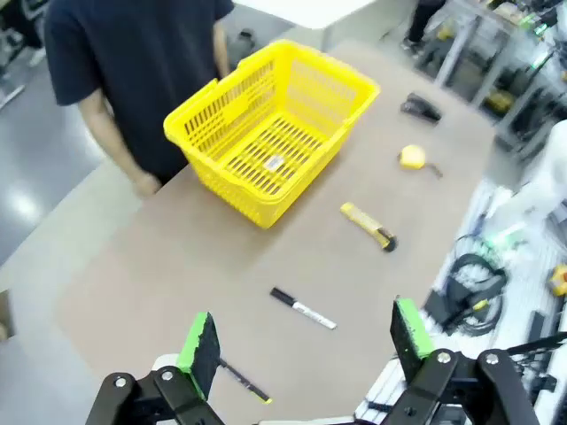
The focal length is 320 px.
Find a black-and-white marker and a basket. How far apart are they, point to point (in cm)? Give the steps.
Black-and-white marker: at (286, 298), depth: about 58.3 cm
Basket: at (259, 132), depth: about 75.3 cm
Gap across the image: about 36.0 cm
Depth gap = 75.3 - 58.3 = 17.0 cm
Straight-line distance = sqrt(gap across the image^2 + depth gap^2) = sqrt(36.0^2 + 17.0^2) = 39.8 cm
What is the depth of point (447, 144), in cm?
79.6
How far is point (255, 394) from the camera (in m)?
0.506
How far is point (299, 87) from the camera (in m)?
0.705
